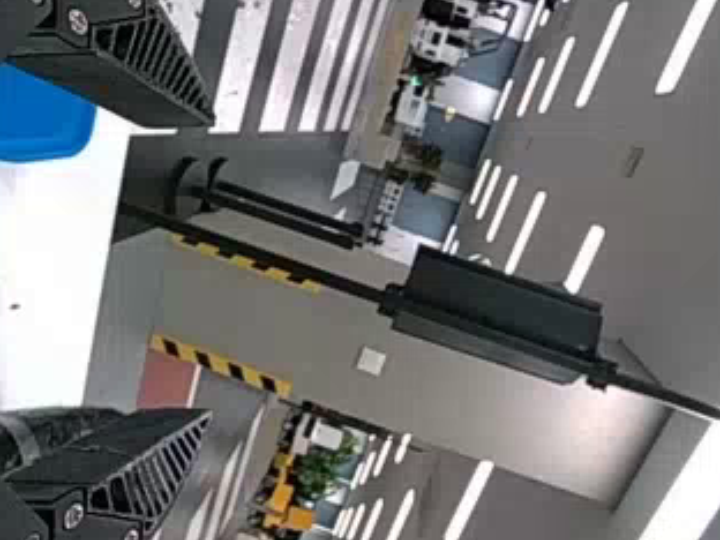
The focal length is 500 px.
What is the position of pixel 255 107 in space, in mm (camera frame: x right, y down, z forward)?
(-613, -964, 2993)

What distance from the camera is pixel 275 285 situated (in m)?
2.499

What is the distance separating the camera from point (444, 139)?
1159.2 cm

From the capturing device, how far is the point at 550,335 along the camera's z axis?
1.682 metres

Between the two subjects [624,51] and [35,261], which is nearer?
[35,261]

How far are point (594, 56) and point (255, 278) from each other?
5414mm

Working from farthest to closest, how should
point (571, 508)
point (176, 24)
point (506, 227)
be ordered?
point (506, 227)
point (571, 508)
point (176, 24)

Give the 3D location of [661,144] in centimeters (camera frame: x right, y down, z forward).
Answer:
(217.1, -90.9, 342.4)

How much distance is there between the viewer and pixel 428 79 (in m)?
8.774

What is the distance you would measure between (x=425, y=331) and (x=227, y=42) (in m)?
1.674

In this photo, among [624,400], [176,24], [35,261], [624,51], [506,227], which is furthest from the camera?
[506,227]

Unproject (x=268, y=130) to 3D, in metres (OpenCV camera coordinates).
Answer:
(-0.597, -0.931, 3.363)

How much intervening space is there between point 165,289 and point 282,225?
27.59 inches

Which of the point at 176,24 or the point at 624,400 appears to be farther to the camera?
the point at 624,400

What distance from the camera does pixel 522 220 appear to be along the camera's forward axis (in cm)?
654.6

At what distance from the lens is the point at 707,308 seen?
7.761ft

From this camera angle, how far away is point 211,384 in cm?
403.4

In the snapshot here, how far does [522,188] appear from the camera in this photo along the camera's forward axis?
722.3cm

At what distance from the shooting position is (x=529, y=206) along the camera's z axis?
653.1 cm

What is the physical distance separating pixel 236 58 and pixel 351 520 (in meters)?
9.530

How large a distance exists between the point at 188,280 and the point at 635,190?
10.380 feet

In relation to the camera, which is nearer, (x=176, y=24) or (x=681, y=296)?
(x=176, y=24)

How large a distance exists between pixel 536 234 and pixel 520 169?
2461 millimetres
